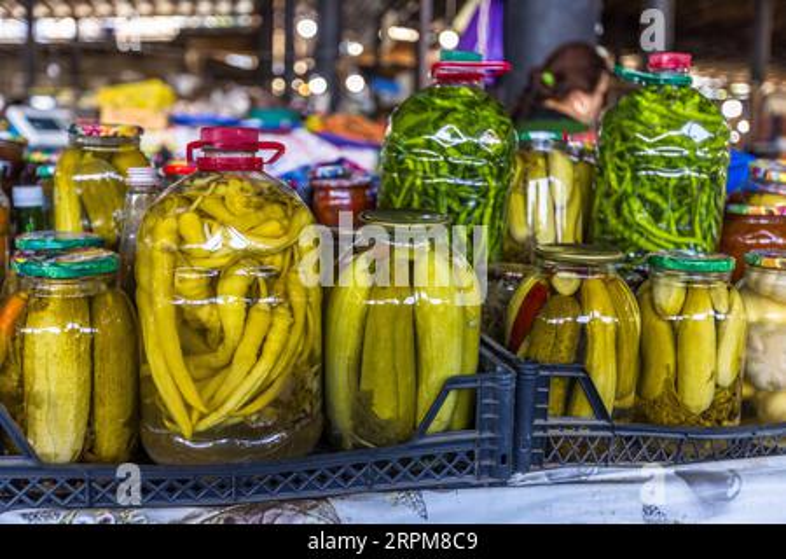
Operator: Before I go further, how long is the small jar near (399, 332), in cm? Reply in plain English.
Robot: Estimated 21.5 centimetres.
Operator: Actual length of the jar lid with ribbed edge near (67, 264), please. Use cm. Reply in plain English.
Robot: It measures roughly 9.2 centimetres.
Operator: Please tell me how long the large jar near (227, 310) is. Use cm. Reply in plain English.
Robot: Around 29.4 centimetres long.
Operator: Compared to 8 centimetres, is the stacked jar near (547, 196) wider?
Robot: Yes.
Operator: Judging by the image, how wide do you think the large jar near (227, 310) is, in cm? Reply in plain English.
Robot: Best guess: 15.8 centimetres.
